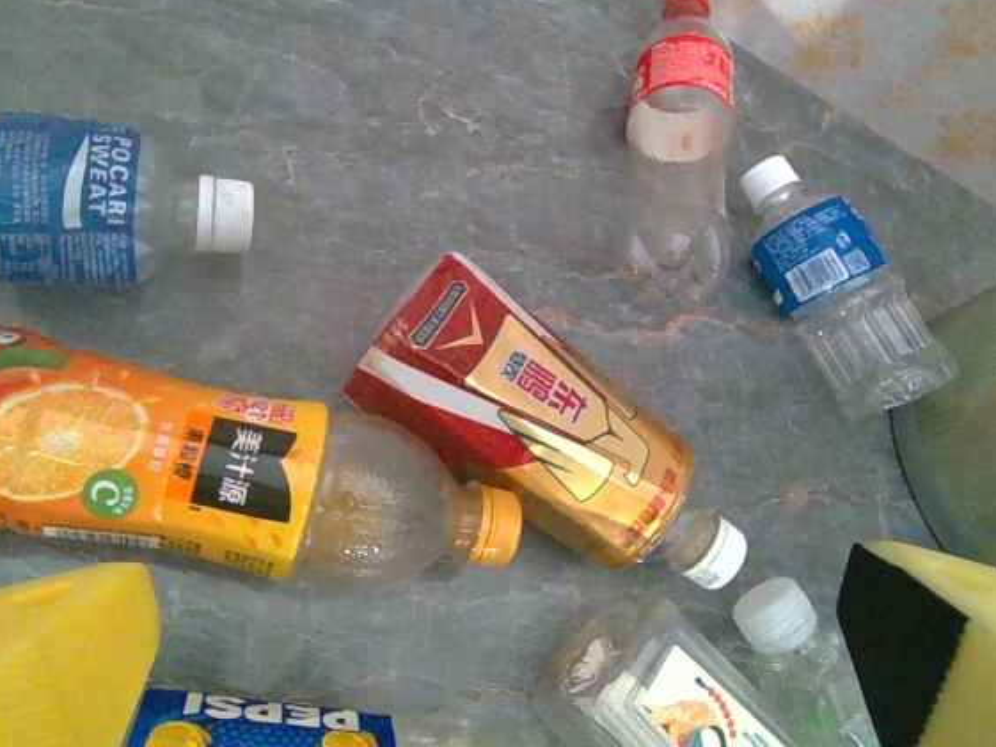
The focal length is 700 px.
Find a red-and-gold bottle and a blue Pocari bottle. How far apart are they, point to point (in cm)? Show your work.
Red-and-gold bottle: pixel (533, 419), depth ~ 26.5 cm
Blue Pocari bottle: pixel (87, 206), depth ~ 24.5 cm
Difference across the image ~ 17.7 cm
Depth difference = 26.5 - 24.5 = 2.0 cm
Straight-line distance = sqrt(difference across the image**2 + depth difference**2) = sqrt(17.7**2 + 2.0**2) = 17.8 cm
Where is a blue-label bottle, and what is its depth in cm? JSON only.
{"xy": [833, 277], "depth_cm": 38.4}
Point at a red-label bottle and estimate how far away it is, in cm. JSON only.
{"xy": [682, 126], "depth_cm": 41.0}
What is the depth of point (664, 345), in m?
0.388
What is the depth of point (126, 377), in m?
0.225
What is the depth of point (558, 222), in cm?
39.6
